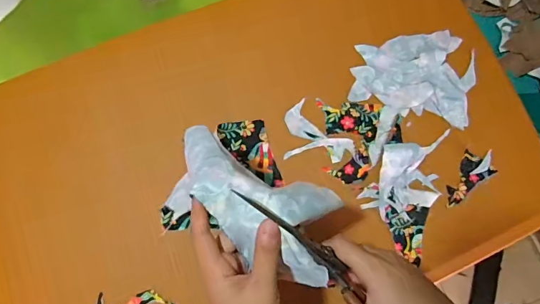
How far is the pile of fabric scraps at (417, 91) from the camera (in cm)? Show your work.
Endpoints: (373, 45), (373, 166)
Actual span ~ 17.7 cm
Span in pixels = 166 - 45 = 121 px
Focal length ~ 410 px
Distance from the camera = focal length * actual span / span in pixels = 410 * 17.7 / 121 = 60.0 cm
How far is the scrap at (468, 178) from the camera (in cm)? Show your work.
Endpoints: (446, 191), (493, 153)
Actual span ~ 8.4 cm
Span in pixels = sqrt((493 - 446)**2 + (191 - 153)**2) = 60 px
Distance from the camera = focal length * actual span / span in pixels = 410 * 8.4 / 60 = 57.4 cm
